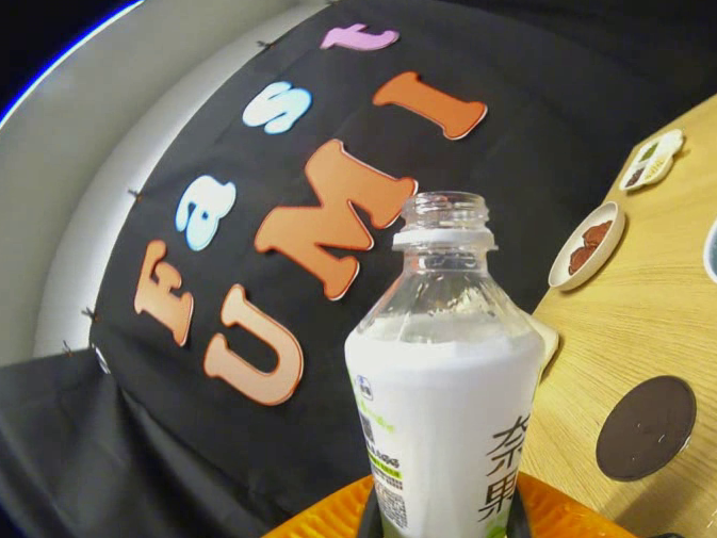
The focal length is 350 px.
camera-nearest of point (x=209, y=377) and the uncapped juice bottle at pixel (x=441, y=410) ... uncapped juice bottle at pixel (x=441, y=410)
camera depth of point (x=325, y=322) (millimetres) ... 784
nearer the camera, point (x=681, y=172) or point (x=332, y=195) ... point (x=681, y=172)
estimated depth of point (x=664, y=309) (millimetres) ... 238
